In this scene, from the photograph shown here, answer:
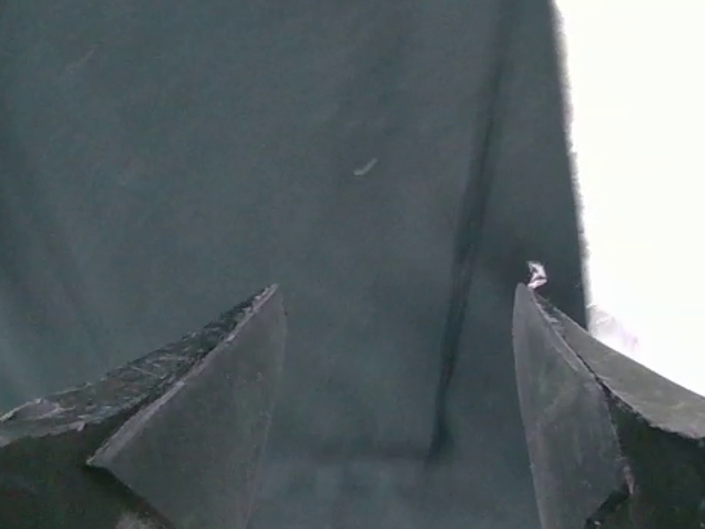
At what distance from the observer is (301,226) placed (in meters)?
0.229

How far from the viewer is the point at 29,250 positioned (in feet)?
0.949

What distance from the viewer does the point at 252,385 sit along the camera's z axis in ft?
0.409

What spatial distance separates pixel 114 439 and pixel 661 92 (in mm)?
167

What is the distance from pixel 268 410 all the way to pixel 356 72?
118 millimetres

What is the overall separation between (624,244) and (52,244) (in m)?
0.240

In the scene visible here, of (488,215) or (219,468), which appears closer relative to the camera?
(219,468)

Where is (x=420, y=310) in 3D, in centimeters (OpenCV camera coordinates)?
(2.4, 1.6, 21.3)

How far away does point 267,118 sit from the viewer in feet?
0.725

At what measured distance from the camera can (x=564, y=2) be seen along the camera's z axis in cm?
17.0

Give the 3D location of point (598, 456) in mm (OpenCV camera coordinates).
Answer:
(32, 25, 76)

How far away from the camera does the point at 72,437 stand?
65 mm

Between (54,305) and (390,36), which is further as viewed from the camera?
(54,305)

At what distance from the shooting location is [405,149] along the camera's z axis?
0.666 ft

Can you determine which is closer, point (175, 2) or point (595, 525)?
point (595, 525)

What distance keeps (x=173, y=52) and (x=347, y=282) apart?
0.352 feet

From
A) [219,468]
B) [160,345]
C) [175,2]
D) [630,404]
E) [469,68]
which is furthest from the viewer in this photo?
[160,345]

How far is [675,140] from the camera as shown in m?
0.170

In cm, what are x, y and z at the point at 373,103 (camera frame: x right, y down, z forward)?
(0.7, -5.5, 20.3)

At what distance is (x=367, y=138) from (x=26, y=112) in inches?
6.04

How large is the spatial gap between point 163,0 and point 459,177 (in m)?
0.127

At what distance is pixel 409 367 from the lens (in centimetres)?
22.2

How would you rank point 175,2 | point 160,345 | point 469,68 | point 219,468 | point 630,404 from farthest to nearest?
point 160,345 > point 175,2 > point 469,68 > point 219,468 > point 630,404
